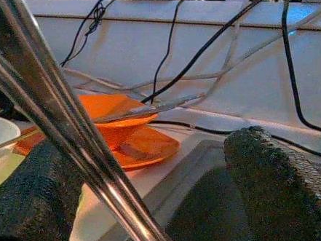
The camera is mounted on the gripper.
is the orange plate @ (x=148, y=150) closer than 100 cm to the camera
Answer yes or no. Yes
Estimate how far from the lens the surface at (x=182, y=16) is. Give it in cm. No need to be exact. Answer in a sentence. Relative to the camera, the surface at (x=182, y=16) sits at a depth of 52 cm.
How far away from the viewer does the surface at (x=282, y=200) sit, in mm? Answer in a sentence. From where the picture was taken, the surface at (x=282, y=200) is about 73 mm away.
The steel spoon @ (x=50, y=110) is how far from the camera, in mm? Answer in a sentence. The distance from the camera to the steel spoon @ (x=50, y=110) is 59 mm.
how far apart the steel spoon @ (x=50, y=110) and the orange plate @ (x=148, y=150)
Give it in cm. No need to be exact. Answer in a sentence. A straight line from the steel spoon @ (x=50, y=110) to the orange plate @ (x=148, y=150) would be 36 cm long.
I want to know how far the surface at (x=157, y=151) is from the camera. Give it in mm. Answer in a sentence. The surface at (x=157, y=151) lies at roughly 406 mm from the camera.
